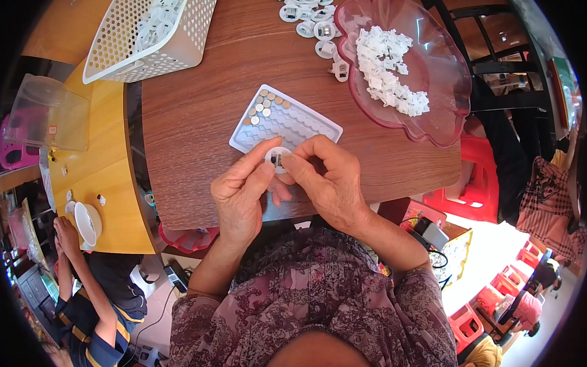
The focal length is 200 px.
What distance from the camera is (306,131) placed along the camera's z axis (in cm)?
26.1

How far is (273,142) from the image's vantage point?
0.208 meters

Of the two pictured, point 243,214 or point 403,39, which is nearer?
point 243,214

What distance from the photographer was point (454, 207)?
2.117 ft

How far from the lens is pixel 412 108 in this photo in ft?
0.810

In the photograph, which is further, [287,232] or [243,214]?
[287,232]

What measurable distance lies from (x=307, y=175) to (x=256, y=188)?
0.175 ft

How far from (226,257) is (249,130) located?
6.84 inches

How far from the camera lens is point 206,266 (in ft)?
0.836

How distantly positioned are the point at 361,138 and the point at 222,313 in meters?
0.310

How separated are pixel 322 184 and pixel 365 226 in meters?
0.076

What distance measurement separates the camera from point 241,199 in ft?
0.635

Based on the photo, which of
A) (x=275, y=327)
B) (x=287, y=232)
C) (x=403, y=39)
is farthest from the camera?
(x=287, y=232)

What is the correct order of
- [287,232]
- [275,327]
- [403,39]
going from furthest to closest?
[287,232] > [403,39] > [275,327]

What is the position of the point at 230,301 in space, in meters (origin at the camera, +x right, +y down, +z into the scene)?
(-0.085, 0.159, 0.219)

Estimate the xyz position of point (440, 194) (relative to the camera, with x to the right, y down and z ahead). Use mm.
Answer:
(688, 56, 726)

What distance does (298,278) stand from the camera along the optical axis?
0.243 metres

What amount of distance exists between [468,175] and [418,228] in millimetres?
855

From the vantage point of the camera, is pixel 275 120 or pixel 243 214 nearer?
pixel 243 214

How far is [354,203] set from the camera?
19.0 cm

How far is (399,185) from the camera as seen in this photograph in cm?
28.9

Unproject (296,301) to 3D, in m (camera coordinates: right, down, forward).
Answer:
(0.004, 0.151, 0.218)

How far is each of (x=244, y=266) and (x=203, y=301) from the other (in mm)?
139
